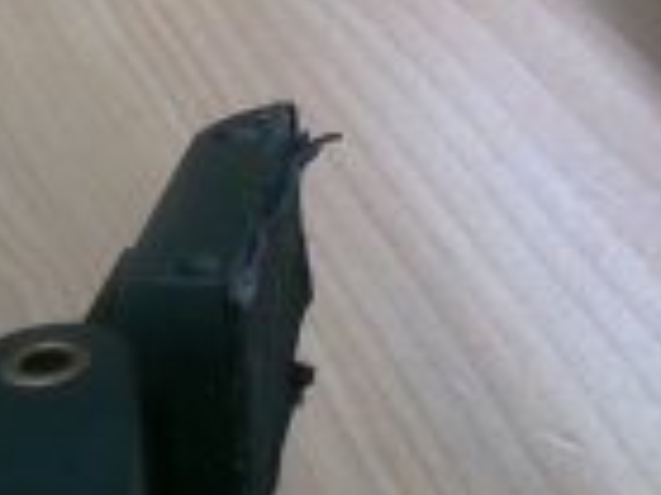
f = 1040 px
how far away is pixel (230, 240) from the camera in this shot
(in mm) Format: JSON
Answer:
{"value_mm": 79}
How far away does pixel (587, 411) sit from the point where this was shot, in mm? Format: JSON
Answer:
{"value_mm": 175}
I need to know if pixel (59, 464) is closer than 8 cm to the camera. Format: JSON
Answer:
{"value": true}
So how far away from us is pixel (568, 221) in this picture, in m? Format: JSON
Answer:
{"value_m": 0.188}
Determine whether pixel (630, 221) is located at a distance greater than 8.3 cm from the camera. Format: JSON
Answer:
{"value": true}
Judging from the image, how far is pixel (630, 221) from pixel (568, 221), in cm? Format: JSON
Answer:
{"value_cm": 1.1}
